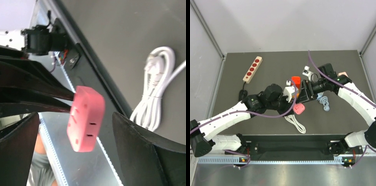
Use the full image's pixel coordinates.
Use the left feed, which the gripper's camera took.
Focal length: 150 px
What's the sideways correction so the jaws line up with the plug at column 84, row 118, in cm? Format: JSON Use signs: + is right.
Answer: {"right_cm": 0.9}
